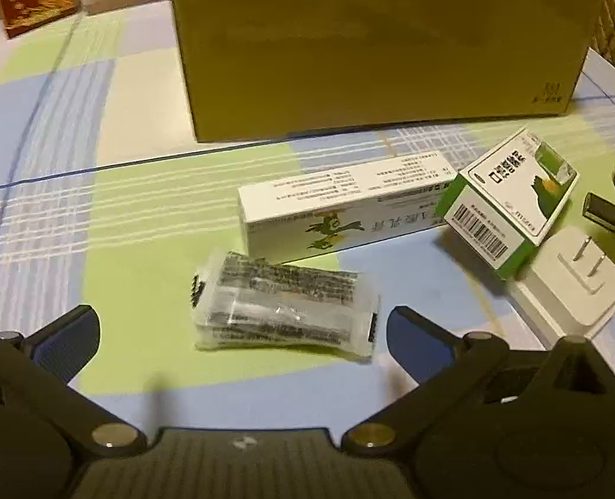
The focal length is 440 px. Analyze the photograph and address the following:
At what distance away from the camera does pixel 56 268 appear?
0.769 feet

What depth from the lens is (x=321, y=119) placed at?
0.307 meters

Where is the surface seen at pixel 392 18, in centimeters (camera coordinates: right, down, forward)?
(5.8, -14.4, 24.9)

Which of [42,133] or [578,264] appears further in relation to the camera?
[42,133]

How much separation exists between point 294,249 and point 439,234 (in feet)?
0.301

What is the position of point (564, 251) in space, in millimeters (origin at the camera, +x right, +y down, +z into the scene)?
(145, 5, 216)

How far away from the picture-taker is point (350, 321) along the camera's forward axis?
0.204 m

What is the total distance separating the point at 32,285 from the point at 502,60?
363 mm

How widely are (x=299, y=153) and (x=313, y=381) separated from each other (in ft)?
0.553

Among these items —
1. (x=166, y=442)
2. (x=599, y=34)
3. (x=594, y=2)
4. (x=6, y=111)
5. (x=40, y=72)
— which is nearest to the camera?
(x=166, y=442)

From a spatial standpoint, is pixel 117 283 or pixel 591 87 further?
pixel 591 87

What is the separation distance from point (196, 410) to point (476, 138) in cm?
28.1

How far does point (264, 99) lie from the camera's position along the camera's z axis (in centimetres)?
28.5

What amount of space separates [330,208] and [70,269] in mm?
156

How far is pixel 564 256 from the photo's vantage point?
21.4cm

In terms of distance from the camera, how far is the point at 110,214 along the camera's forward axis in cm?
26.4

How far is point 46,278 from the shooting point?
0.229 metres

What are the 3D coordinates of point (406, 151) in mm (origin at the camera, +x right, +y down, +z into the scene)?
(74, -70, 313)

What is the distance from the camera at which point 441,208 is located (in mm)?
230

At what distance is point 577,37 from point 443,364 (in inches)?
12.87

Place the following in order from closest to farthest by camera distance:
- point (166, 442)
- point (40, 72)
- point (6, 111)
point (166, 442), point (6, 111), point (40, 72)

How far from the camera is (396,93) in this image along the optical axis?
0.987ft

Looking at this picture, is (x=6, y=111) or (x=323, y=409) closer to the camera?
(x=323, y=409)
